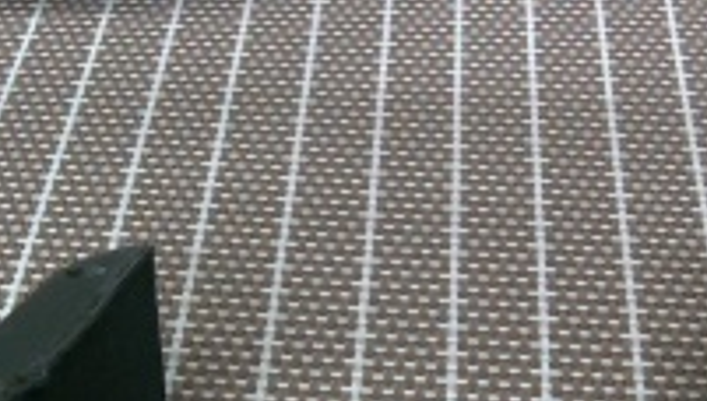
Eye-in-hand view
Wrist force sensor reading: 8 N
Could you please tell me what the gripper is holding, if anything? Nothing that can be seen
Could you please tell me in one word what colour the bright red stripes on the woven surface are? White
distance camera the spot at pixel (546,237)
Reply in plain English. About 0.116 m from the camera.
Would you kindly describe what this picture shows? The picture shows a close view of a brownish-grey woven surface with pale stripes, with a dark angular object at the lower left that may be part of the gripper.
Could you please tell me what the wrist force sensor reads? 8 N
